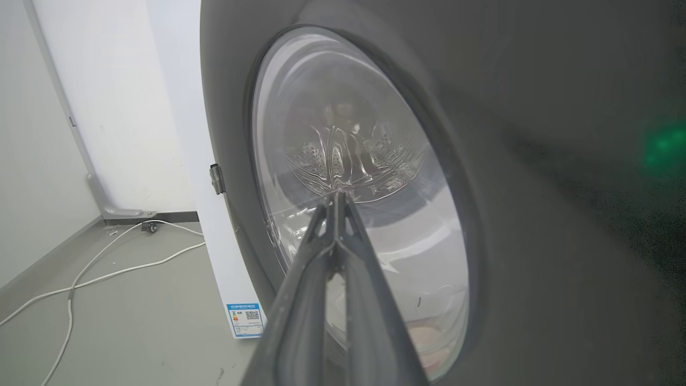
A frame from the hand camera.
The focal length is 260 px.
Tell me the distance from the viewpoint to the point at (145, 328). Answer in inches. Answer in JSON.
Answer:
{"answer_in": 26.6}
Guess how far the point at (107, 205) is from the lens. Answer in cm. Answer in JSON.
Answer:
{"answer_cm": 105.2}
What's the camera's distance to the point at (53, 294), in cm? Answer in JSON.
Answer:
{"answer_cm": 76.9}
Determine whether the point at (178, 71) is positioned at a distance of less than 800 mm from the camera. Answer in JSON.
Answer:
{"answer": true}
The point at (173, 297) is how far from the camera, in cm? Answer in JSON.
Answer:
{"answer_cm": 76.5}
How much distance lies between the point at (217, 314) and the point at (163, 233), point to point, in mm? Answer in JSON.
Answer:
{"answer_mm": 542}
